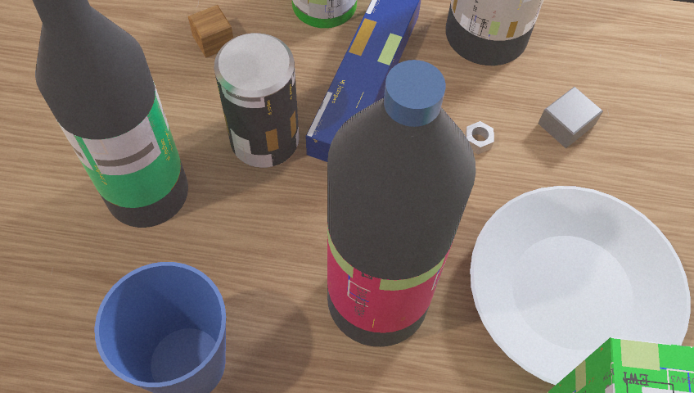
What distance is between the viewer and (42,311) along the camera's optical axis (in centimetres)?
63.4

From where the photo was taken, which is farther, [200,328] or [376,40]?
[376,40]

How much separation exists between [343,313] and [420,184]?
21.5cm

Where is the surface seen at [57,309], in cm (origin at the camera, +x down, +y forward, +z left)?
(9.6, 63.6, 24.7)

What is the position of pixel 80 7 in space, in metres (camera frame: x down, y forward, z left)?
(-0.117, 0.463, 0.165)

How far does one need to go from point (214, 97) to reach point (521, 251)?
0.332 m

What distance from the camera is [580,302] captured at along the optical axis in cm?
64.5

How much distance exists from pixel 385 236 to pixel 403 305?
0.404ft

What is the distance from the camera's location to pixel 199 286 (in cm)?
55.2

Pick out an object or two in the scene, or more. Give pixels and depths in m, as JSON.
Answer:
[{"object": "cup", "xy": [164, 329], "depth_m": 0.613}, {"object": "plate", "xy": [574, 278], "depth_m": 0.655}, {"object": "block", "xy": [570, 117], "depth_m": 0.706}, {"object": "nut", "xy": [480, 131], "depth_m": 0.722}]

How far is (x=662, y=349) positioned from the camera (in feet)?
1.458

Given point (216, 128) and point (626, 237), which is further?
point (216, 128)

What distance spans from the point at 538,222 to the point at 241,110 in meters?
0.283

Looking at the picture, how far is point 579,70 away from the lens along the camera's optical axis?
0.767 m

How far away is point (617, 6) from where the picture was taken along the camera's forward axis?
31.80 inches

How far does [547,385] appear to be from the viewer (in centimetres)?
61.6

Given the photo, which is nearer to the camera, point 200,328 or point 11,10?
point 200,328

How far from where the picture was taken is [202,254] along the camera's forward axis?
66.2 centimetres
